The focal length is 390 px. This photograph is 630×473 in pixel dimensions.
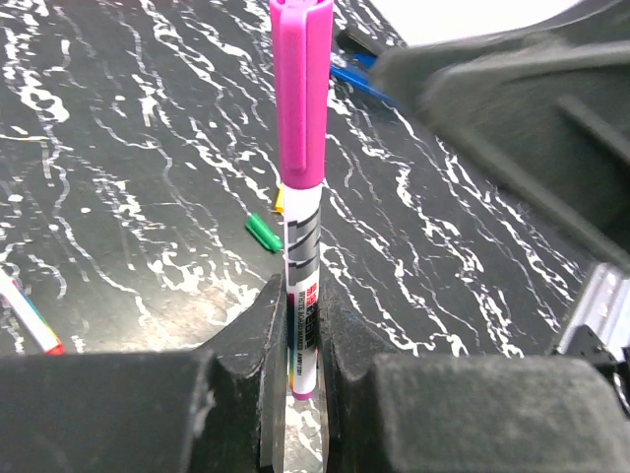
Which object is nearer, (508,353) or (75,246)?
(75,246)

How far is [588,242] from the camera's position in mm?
107

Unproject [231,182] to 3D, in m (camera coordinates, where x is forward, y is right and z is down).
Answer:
(0.384, -0.076, -0.056)

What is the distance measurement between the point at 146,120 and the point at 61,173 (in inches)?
3.72

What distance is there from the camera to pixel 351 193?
1.460ft

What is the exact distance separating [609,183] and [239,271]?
28.7 centimetres

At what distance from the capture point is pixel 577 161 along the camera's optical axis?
4.00 inches

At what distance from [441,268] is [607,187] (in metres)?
0.36

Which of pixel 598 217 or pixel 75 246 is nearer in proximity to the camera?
pixel 598 217

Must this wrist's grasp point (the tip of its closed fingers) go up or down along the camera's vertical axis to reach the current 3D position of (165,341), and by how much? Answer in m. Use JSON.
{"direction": "down", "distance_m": 0.061}

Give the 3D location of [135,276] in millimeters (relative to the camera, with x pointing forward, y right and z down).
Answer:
(309, -139, 30)

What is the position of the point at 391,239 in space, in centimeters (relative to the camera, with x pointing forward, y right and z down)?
(44.2, 9.5, 0.1)

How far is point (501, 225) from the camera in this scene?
54.0cm

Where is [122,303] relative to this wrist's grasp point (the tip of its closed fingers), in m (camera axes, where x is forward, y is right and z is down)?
(0.148, -0.142, 0.031)

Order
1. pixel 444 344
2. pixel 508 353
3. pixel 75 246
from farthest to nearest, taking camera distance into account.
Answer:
pixel 508 353 > pixel 444 344 > pixel 75 246

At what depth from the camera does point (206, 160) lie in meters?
0.38

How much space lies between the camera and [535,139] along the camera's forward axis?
0.10 m

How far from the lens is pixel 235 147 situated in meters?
0.40

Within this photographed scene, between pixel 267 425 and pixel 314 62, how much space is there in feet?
0.24

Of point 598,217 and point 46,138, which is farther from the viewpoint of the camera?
point 46,138

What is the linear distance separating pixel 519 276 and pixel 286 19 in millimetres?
533

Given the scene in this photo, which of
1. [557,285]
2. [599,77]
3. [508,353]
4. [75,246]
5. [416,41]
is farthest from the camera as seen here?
[416,41]

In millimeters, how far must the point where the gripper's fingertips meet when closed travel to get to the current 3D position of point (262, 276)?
211

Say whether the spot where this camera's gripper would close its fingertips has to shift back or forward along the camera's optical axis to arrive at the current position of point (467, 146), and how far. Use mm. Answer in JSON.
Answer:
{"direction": "back", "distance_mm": 53}

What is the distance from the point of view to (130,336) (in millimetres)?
290

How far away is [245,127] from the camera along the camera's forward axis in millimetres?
420

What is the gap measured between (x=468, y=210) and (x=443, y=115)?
466mm
